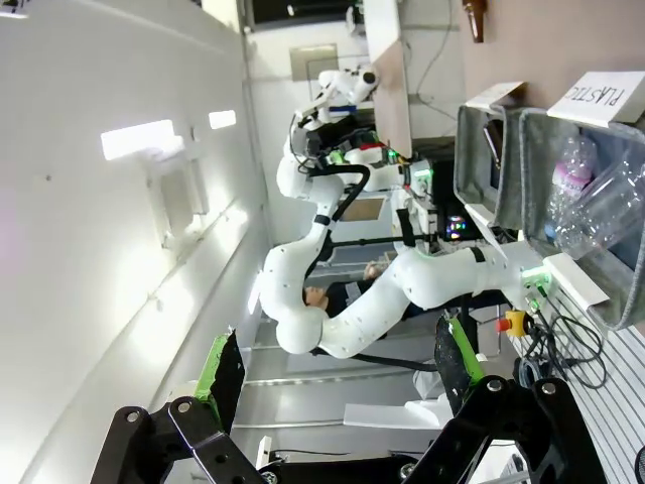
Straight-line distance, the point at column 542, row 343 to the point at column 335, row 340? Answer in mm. 464
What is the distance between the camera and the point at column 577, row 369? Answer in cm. 55.7
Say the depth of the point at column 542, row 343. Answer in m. 0.658
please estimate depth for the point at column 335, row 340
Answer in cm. 81.9
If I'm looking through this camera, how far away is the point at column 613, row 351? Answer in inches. 17.4
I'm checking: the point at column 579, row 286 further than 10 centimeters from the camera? yes
